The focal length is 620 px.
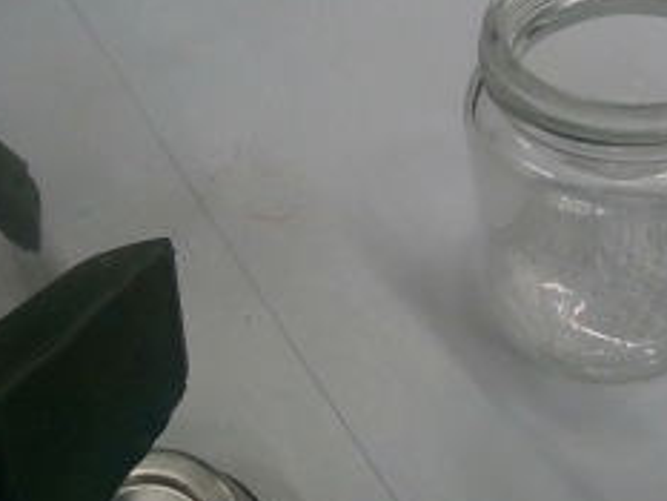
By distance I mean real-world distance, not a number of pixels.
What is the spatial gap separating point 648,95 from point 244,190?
175 millimetres

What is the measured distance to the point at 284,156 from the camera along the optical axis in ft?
0.891

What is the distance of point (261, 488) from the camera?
18.8 cm

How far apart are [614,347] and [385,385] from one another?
0.072 metres

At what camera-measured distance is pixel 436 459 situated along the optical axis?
0.178 m

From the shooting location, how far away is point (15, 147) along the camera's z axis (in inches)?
12.61

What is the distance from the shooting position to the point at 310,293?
0.737ft

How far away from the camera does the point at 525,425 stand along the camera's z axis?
0.176 m

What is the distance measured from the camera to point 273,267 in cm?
23.6

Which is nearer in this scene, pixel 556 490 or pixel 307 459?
pixel 556 490

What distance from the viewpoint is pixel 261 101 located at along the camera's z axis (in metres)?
0.298

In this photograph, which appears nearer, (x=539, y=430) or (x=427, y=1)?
(x=539, y=430)

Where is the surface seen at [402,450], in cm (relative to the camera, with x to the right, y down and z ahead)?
(2.0, 5.8, 18.3)

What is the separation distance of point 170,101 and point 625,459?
25.4cm

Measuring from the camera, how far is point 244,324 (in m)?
0.224

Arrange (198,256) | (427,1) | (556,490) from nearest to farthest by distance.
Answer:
1. (556,490)
2. (198,256)
3. (427,1)

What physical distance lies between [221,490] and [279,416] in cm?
3.4

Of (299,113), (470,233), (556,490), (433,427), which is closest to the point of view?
(556,490)

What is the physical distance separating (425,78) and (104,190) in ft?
0.488

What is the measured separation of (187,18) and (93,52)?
5.4cm

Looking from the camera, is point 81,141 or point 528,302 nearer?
point 528,302

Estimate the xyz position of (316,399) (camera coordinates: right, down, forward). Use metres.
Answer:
(-0.005, 0.046, 0.200)

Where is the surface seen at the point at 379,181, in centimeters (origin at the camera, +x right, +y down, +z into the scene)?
(1.9, -2.8, 24.9)
